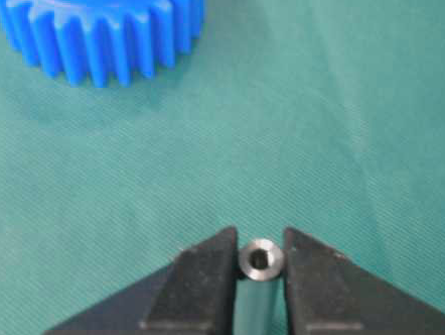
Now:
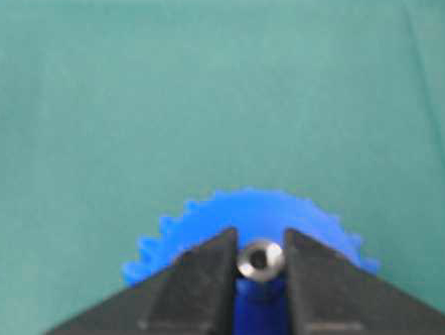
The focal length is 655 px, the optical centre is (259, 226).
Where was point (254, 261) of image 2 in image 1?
moved
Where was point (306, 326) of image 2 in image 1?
on the gripper
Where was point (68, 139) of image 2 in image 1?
out of view
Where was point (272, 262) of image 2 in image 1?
moved
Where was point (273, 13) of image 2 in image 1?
out of view
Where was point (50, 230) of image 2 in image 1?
out of view
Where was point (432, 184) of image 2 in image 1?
out of view
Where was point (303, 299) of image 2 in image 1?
on the gripper
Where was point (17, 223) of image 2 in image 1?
out of view
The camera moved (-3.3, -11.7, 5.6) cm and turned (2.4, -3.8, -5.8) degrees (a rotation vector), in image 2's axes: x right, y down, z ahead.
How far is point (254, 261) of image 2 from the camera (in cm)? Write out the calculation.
Same point in image 1: it moved, so can't triangulate
Depth ≈ 14.7 cm
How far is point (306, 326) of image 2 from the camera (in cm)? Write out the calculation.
Same point in image 1: it moves with the camera, so can't triangulate
Depth ≈ 9.6 cm
